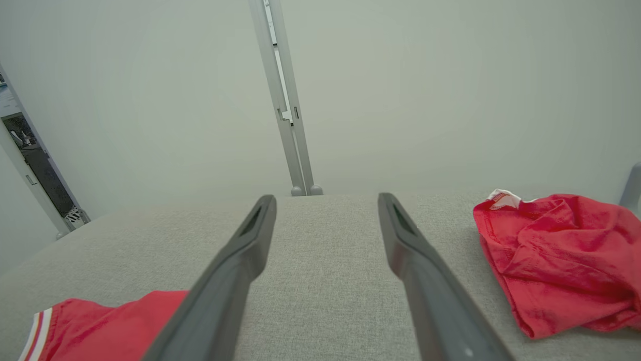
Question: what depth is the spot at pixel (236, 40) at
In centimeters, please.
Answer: approximately 71.5 centimeters

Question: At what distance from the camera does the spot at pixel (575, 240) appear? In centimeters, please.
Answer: approximately 22.5 centimeters

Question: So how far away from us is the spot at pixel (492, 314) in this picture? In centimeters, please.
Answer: approximately 23.0 centimeters

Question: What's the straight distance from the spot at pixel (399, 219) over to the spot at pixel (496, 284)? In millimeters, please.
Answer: approximately 240 millimeters

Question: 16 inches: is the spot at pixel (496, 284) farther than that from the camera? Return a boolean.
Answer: false

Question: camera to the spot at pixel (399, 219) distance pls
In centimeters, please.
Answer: approximately 9.3 centimeters

